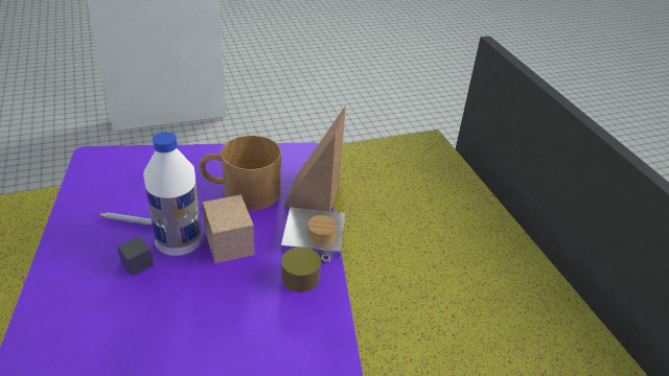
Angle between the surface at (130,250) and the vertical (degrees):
89°
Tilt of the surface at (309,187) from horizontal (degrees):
90°
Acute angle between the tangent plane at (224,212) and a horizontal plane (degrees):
0°
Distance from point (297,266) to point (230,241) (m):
0.104 m
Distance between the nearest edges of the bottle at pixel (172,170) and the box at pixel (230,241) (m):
0.007 m
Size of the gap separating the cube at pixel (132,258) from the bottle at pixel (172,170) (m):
0.021 m
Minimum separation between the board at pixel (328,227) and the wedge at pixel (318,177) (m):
0.008 m
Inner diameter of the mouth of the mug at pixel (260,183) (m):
0.090 m
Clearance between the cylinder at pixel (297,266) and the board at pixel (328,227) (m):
0.019 m
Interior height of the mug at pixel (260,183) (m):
0.078 m
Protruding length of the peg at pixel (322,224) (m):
0.020 m
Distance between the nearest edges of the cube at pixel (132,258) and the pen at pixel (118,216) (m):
0.056 m
